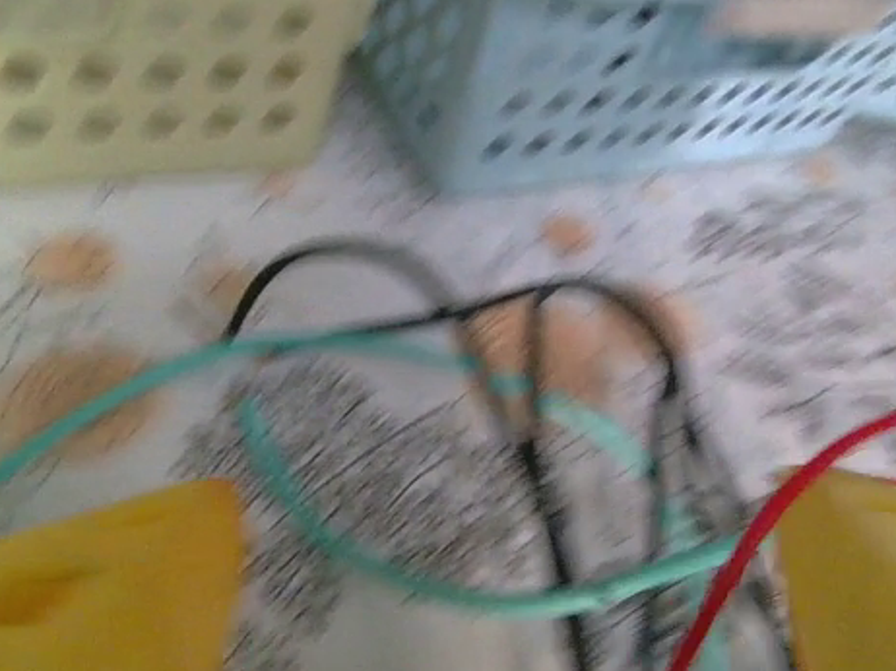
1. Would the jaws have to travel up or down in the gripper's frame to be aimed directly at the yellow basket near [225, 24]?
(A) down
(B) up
B
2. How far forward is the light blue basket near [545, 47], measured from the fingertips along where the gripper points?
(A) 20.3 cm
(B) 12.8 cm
B
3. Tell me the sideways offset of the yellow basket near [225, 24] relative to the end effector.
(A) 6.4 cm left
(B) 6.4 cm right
A
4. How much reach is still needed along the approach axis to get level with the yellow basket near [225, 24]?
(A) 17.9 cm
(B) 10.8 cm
B
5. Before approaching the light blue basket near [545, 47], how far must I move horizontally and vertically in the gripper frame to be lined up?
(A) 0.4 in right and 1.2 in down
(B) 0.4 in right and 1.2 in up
B
